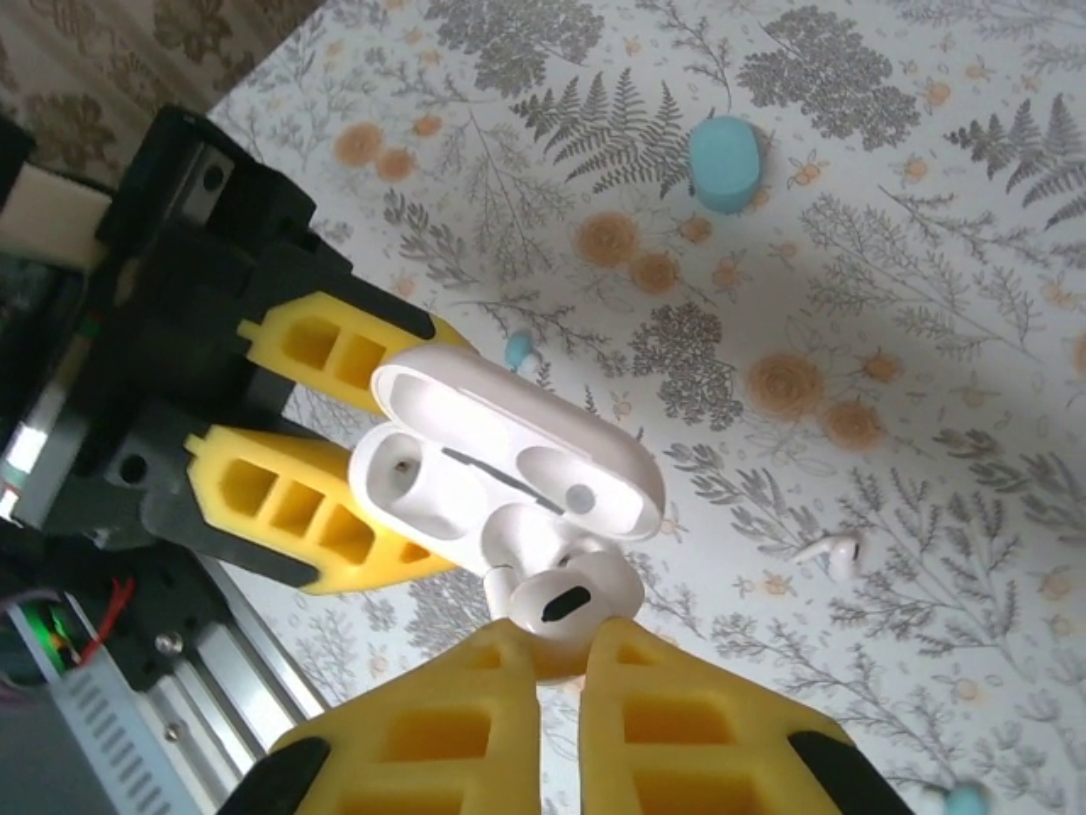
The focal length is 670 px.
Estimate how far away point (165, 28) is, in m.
0.56
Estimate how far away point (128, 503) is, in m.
0.14
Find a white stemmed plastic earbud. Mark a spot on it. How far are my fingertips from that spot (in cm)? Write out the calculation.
Where the fingertips would meet: at (556, 659), depth ≈ 9.3 cm
White stemmed plastic earbud: at (842, 550), depth ≈ 33.2 cm
Forward = object depth - fingertip depth = 33.2 - 9.3 = 23.9 cm
Right of the fingertips ≈ 14.7 cm
Down from the fingertips ≈ 3.7 cm
Total distance = sqrt(forward^2 + right^2 + down^2) = sqrt(23.9^2 + 14.7^2 + 3.7^2) = 28.3 cm
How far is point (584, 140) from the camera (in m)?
0.46
